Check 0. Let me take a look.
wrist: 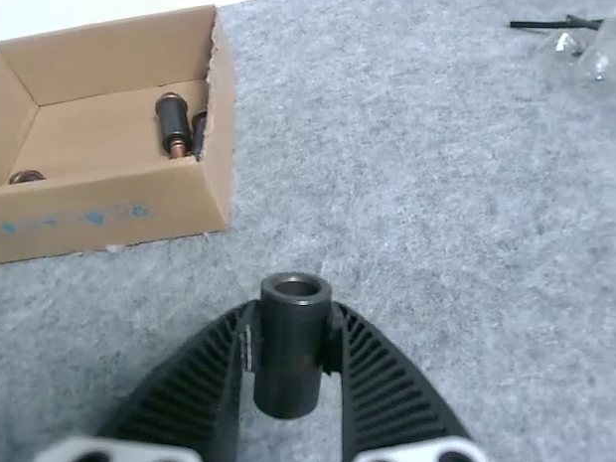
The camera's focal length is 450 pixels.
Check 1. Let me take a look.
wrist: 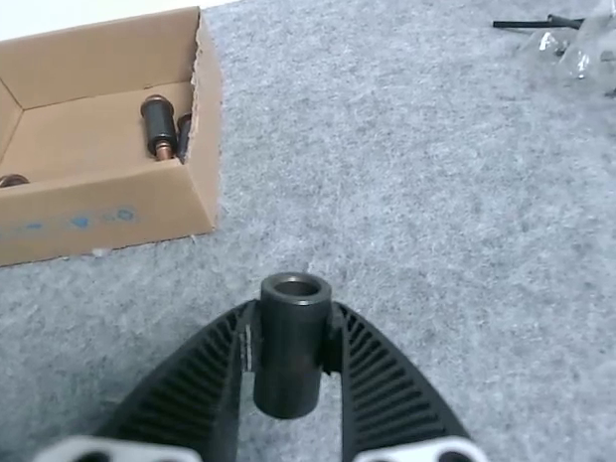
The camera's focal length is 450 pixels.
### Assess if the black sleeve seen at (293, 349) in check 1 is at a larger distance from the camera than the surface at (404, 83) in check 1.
no

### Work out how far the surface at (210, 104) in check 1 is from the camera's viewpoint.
27 cm

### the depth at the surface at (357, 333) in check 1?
12 cm

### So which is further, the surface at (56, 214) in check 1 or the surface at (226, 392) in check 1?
the surface at (56, 214) in check 1

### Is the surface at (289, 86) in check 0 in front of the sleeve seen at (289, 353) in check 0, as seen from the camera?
no

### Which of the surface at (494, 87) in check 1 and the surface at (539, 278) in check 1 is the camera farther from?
the surface at (494, 87) in check 1

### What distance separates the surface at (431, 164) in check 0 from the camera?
25 cm

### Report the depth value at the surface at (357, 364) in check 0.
10 cm

